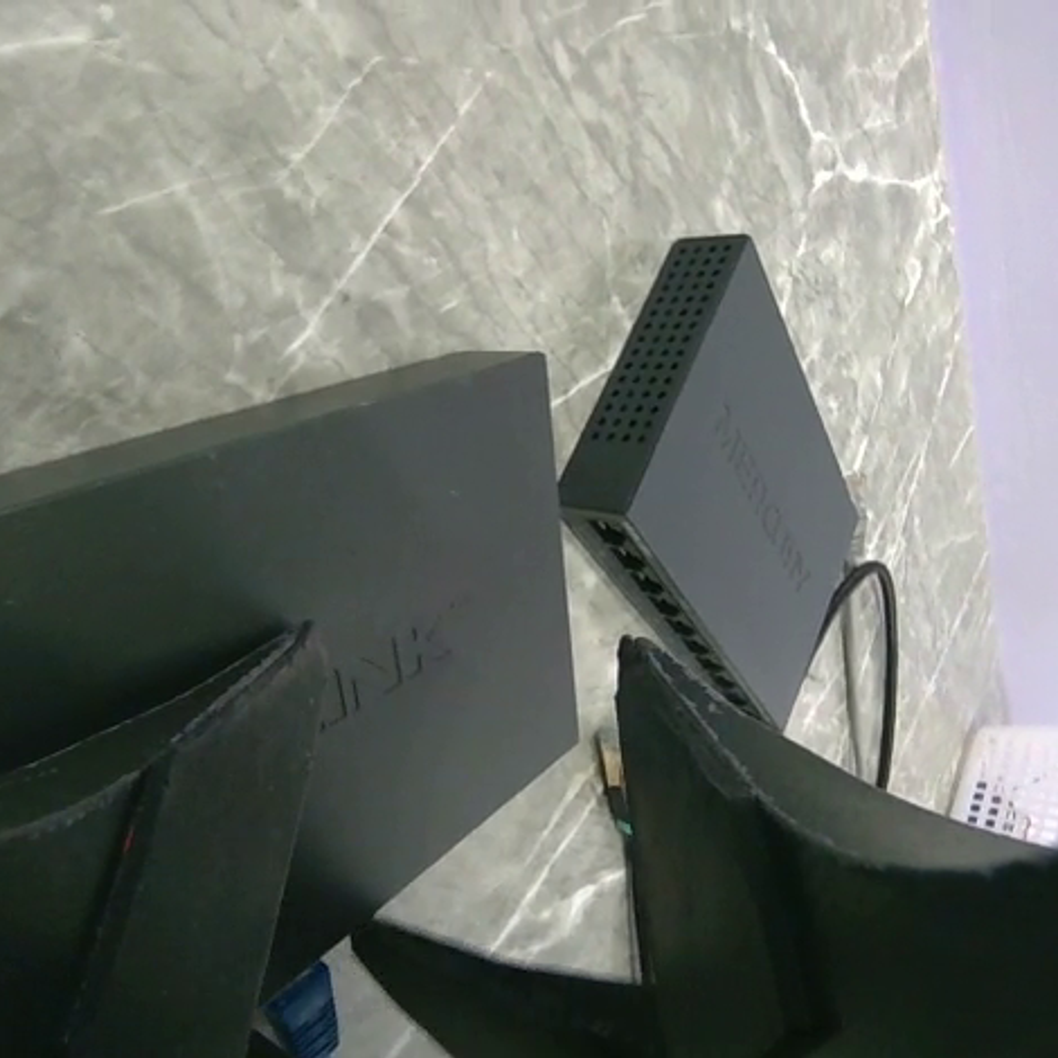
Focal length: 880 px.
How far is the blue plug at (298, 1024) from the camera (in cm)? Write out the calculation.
Physical span ≈ 1.3 cm
Endpoints: (273, 1028), (336, 1019)
Span in the image = √((336 − 273)² + (1028 − 1019)²) = 64 px
Distance = focal length × physical span ÷ span in the image = 880 × 1.3 ÷ 64 = 17.9 cm
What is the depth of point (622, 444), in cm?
24.0
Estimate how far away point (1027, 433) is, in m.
0.61
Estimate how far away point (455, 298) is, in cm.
20.4
